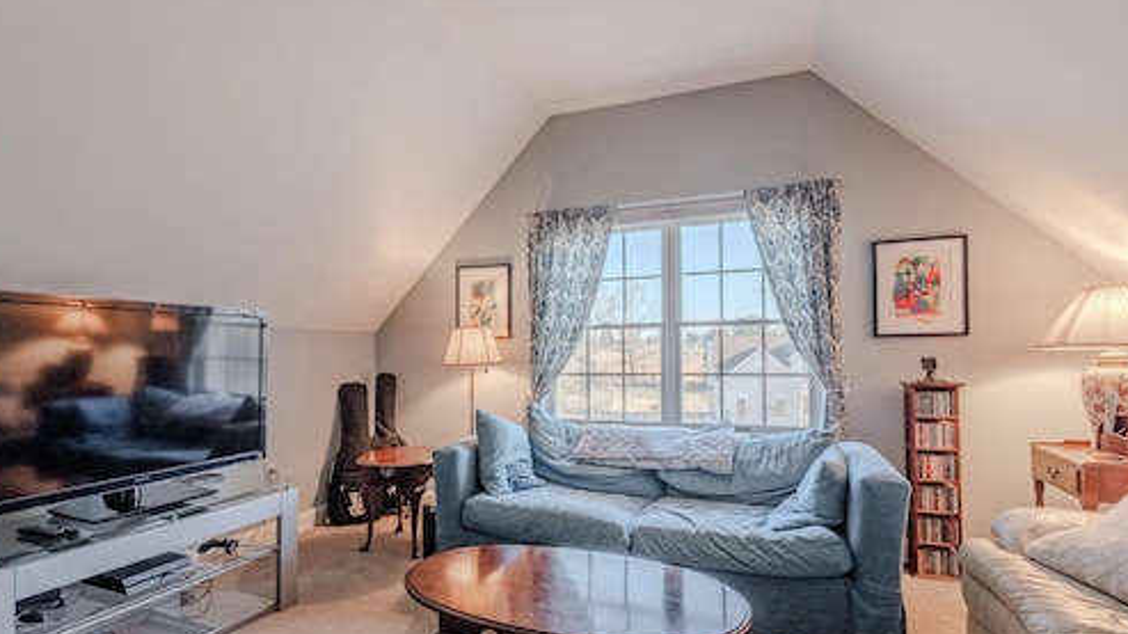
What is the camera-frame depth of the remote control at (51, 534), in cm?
223.2
